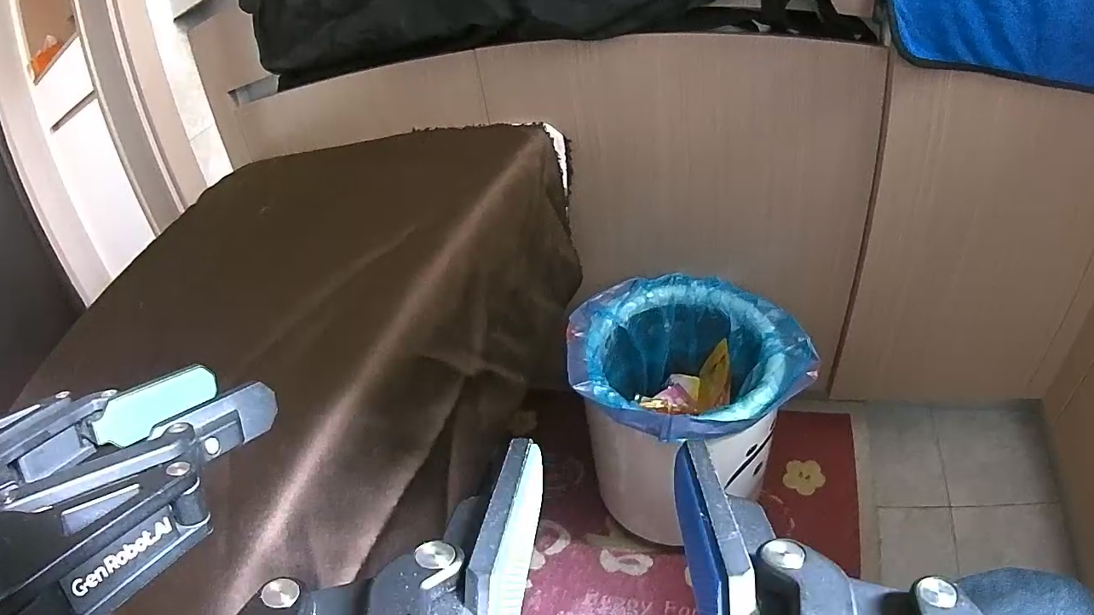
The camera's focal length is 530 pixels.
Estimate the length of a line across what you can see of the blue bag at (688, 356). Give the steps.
True span ≈ 27.6 cm
Opposite edges: (568, 365), (812, 347)
Span in the image = sqrt((812 - 568)^2 + (365 - 347)^2) = 245 px
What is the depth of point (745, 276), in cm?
65.5
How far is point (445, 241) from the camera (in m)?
0.39
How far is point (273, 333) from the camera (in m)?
0.32
